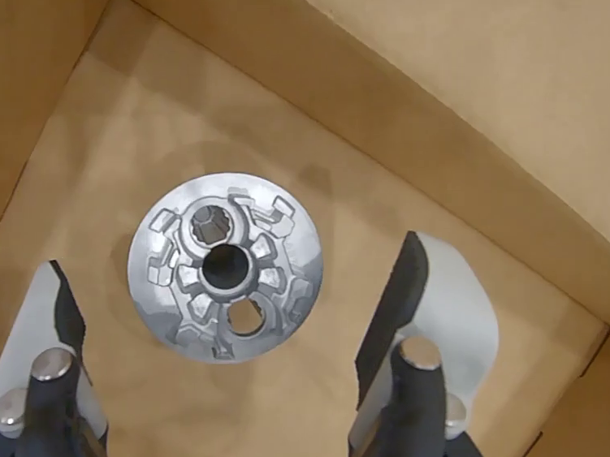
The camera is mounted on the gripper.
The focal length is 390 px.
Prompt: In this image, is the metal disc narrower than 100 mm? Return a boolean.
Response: True

